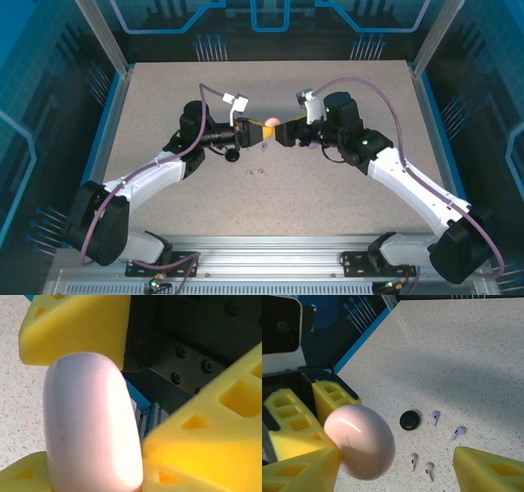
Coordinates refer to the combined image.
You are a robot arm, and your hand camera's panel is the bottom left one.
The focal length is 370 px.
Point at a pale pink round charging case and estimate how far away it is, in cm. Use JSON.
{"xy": [89, 441], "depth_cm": 7.1}
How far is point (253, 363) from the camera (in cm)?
9.8
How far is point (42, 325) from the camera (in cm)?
14.4
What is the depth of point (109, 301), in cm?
16.2
